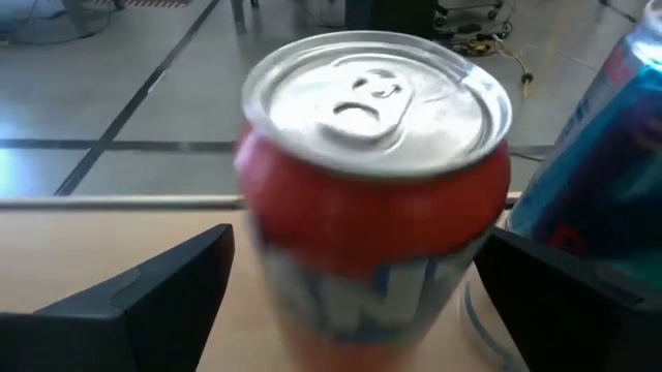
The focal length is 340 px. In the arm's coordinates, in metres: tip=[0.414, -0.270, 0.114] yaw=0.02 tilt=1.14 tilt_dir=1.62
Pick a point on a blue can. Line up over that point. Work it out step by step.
Blue can: at (606, 155)
Going straight down, the gripper lands at: (361, 242)
Gap right in the picture ≈ 0.058 m
Gap up in the picture ≈ -0.003 m
Picture right, in the arm's axes = (cos(yaw), sin(yaw)) = (cos(0.02), sin(0.02)) = (1.000, 0.020)
Picture up, in the arm's axes = (-sin(yaw), cos(yaw)) = (-0.020, 1.000)
Move = gap right × picture right + gap up × picture up = 0.058 × (1.000, 0.020) + (-0.003) × (-0.020, 1.000) = (0.058, -0.002) m
New position = tip + move = (0.414, -0.270) + (0.058, -0.002) = (0.472, -0.272) m
Distance to move = √(0.058² + (-0.002)²) = 0.058 m
Lined up before moving (within 0.02 m)? 0.058 ≥ 0.02, so no
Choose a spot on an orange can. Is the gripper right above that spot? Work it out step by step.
Orange can: at (378, 196)
Going straight down, the gripper lands at: (361, 242)
Gap right in the picture ≈ 0.002 m
Gap up in the picture ≈ -0.023 m, ignoring height (the point only appears above the landing spot because of the viewpoint)
Picture right, in the arm's axes = (cos(yaw), sin(yaw)) = (cos(0.02), sin(0.02)) = (1.000, 0.020)
Picture up, in the arm's axes = (-sin(yaw), cos(yaw)) = (-0.020, 1.000)
Move = gap right × picture right + gap up × picture up = 0.002 × (1.000, 0.020) + (-0.023) × (-0.020, 1.000) = (0.002, -0.023) m
New position = tip + move = (0.414, -0.270) + (0.002, -0.023) = (0.416, -0.293) m
Distance to move = √(0.002² + (-0.023)²) = 0.023 m
Lined up (within 0.02 m)? 0.023 ≥ 0.02, so no
